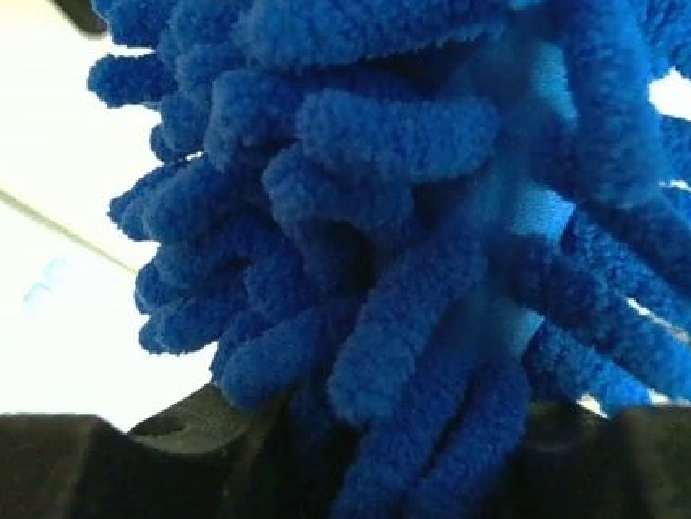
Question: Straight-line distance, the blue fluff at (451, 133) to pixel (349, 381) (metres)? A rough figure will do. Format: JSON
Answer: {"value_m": 0.03}

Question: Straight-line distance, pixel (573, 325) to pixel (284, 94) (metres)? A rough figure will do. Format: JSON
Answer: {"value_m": 0.04}

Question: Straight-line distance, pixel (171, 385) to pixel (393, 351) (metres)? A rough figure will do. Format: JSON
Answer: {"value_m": 0.28}

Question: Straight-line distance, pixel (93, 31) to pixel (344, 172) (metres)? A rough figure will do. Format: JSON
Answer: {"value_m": 0.25}

